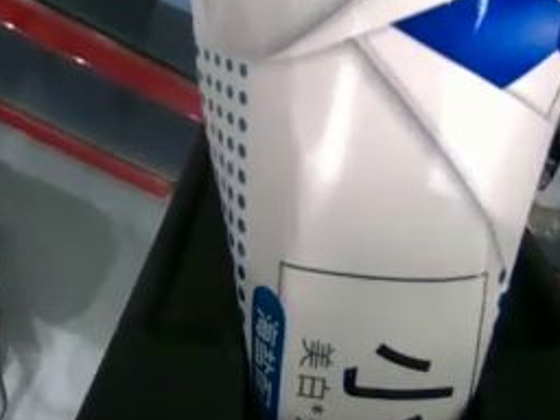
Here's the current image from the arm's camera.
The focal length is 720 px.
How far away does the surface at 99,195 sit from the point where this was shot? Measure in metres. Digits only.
1.161
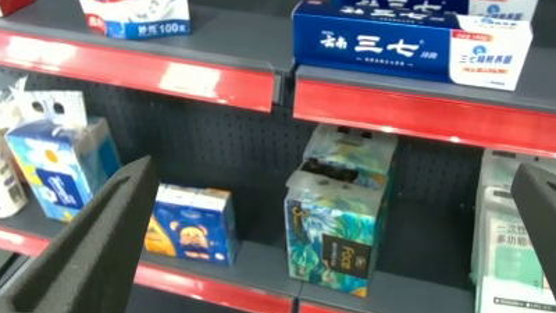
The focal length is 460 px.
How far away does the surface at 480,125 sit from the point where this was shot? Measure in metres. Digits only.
0.433
